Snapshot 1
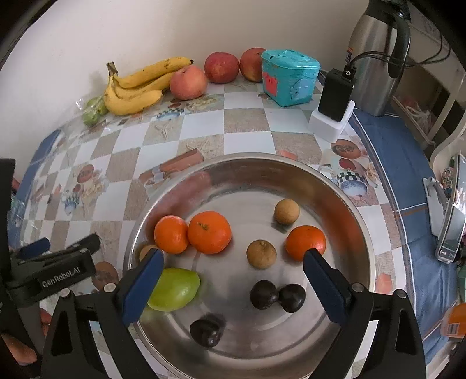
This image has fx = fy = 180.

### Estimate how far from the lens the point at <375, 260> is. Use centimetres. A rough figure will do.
approximately 15cm

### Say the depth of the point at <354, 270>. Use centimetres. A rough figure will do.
approximately 13cm

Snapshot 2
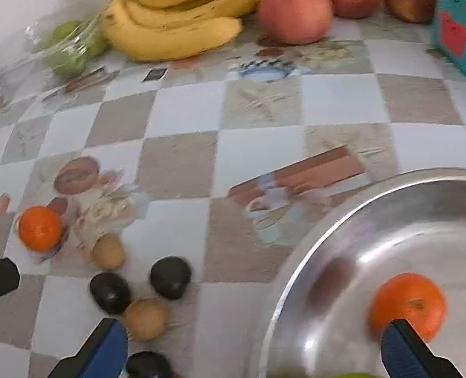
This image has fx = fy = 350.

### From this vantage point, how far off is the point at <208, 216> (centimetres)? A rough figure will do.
approximately 23cm

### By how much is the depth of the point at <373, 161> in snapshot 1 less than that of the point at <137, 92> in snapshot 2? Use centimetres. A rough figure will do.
12cm

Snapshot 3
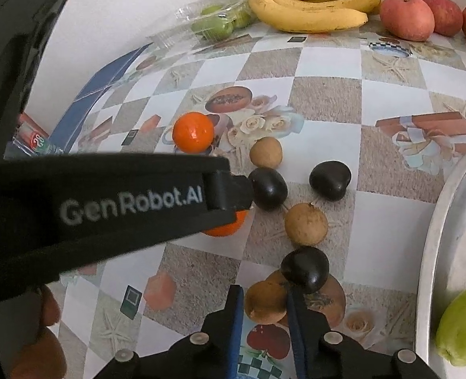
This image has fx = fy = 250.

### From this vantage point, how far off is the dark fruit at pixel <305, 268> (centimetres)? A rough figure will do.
approximately 12cm

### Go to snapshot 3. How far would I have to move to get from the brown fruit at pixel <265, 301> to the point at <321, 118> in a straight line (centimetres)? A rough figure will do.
approximately 15cm

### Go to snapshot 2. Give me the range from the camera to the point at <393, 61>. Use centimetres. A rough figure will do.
approximately 28cm

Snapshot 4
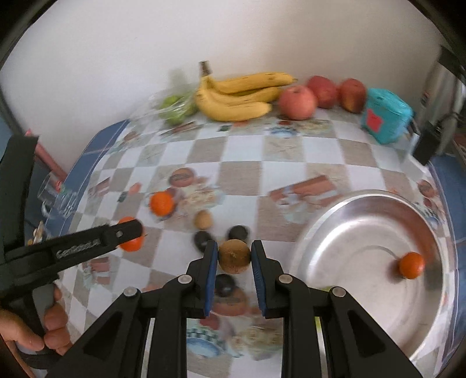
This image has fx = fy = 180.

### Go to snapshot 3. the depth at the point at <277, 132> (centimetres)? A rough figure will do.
approximately 20cm

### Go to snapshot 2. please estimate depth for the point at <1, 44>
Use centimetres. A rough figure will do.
approximately 48cm

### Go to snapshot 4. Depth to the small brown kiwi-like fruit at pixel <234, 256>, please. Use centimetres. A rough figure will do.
approximately 12cm

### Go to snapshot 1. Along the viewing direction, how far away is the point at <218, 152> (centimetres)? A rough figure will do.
approximately 23cm

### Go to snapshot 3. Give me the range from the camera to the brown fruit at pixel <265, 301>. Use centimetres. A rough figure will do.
approximately 12cm

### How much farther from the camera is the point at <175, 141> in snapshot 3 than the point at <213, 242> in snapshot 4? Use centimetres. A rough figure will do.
9cm

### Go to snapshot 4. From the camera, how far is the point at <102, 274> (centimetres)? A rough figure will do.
approximately 23cm

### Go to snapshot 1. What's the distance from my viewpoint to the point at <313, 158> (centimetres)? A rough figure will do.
approximately 21cm

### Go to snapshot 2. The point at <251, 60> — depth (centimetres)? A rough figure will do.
approximately 32cm

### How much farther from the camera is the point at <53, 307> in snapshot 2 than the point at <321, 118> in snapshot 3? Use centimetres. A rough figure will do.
3cm

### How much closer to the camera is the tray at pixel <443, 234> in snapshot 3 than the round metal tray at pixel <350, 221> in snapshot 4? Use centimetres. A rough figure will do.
9cm

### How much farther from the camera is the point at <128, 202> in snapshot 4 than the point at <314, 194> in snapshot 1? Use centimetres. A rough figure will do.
12cm

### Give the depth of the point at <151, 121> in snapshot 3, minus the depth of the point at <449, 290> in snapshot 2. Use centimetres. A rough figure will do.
12cm

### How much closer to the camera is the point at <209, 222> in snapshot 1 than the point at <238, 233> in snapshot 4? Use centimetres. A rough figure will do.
5cm

